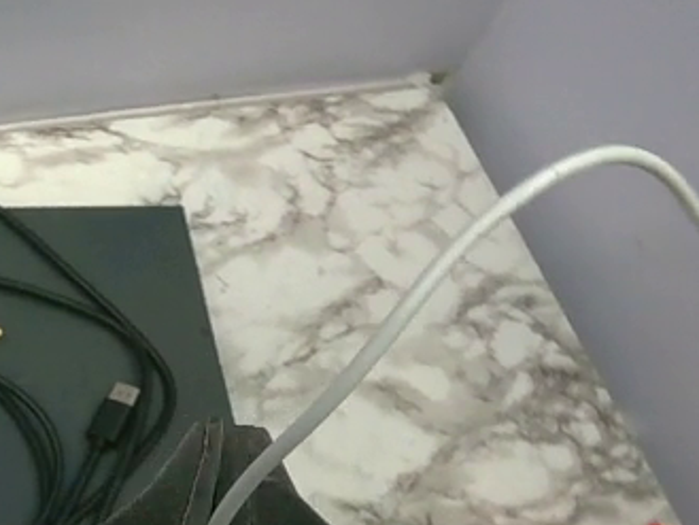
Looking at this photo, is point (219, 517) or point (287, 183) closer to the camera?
point (219, 517)

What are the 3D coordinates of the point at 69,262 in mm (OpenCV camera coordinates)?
(-183, 0, 532)

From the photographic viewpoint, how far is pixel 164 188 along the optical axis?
651mm

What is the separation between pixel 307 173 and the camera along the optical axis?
72.5 cm

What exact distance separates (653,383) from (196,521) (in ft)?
2.397

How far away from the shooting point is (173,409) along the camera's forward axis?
0.511 metres

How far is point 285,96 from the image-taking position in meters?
0.760

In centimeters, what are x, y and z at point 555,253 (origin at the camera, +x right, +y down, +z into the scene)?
(19.1, -0.6, 80.3)

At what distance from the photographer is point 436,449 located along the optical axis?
0.639m

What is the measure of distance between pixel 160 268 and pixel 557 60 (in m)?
0.428

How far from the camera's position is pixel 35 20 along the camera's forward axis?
559mm

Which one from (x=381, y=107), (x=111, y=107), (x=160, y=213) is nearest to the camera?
(x=160, y=213)

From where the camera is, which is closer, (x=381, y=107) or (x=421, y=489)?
(x=421, y=489)

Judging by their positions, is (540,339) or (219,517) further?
(540,339)

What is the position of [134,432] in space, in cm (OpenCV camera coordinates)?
(-12.9, 10.2, 48.3)

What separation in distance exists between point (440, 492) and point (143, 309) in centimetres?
26.2

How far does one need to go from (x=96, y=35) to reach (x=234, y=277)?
20.2cm

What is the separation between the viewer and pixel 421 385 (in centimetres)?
66.4

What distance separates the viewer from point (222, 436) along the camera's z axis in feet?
0.433

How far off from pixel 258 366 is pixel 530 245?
323 millimetres

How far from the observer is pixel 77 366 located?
0.497m

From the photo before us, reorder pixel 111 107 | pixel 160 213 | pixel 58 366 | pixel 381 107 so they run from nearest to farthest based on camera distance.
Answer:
1. pixel 58 366
2. pixel 160 213
3. pixel 111 107
4. pixel 381 107

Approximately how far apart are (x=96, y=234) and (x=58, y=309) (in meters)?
0.064
